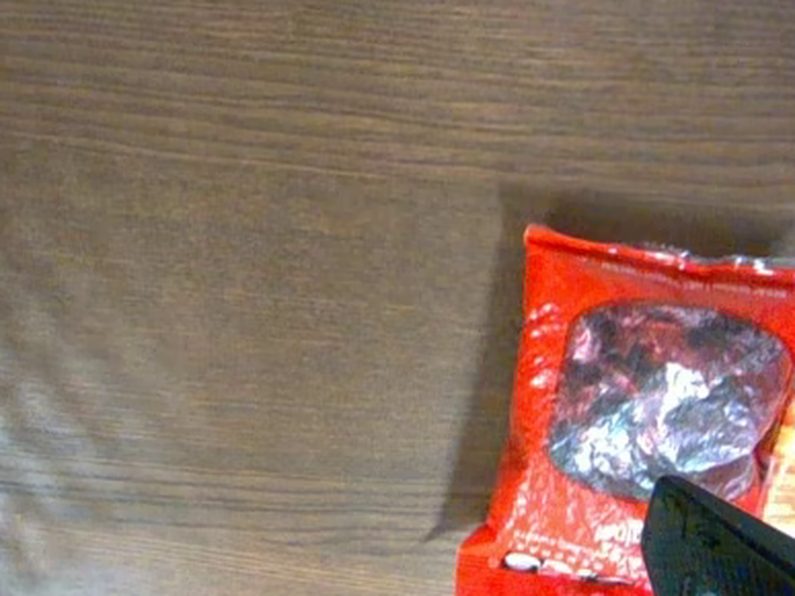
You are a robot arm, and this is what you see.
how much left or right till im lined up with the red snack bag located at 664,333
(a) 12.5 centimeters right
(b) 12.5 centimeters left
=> a
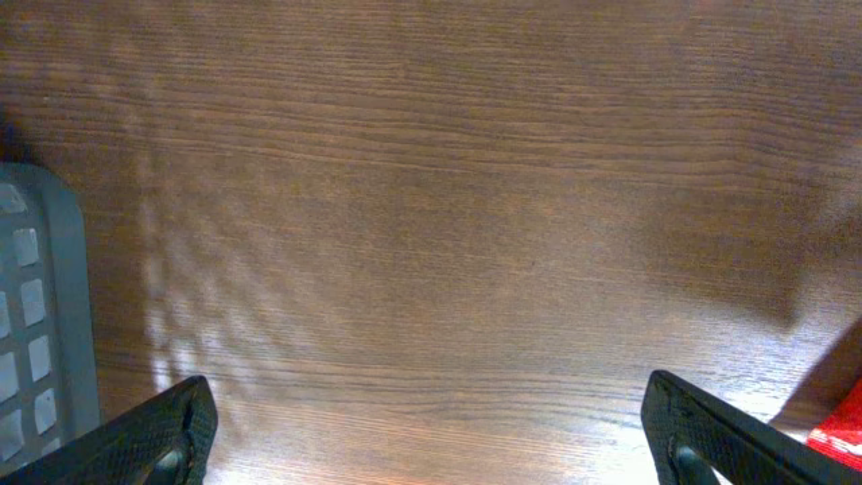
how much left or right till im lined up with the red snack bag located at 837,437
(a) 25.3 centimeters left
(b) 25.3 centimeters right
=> b
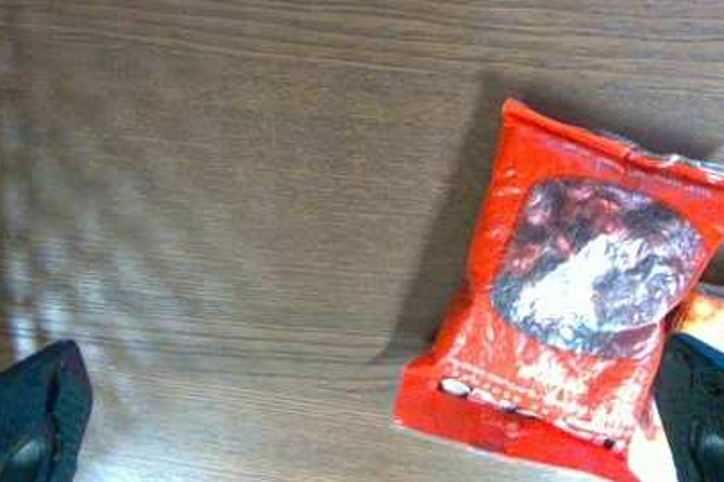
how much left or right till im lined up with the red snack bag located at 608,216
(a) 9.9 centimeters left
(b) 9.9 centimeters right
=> b
